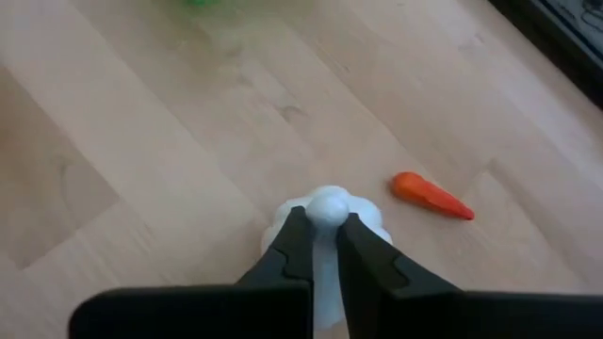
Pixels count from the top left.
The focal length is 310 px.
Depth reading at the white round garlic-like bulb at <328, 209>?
Approximately 101 mm.
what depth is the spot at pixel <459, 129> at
Approximately 204 mm.
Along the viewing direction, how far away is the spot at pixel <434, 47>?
Approximately 221 mm.
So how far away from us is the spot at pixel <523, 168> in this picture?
Approximately 206 mm.
